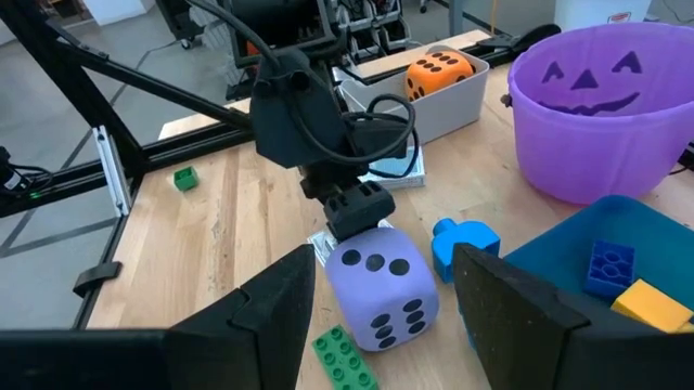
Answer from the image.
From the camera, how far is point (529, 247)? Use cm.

29.0 cm.

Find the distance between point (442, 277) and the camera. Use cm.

35.5 cm.

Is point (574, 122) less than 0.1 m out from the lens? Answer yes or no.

No.

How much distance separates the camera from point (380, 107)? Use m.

0.604 m.

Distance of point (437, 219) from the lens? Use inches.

16.4 in.

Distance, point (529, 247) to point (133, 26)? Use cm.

623.0 cm.

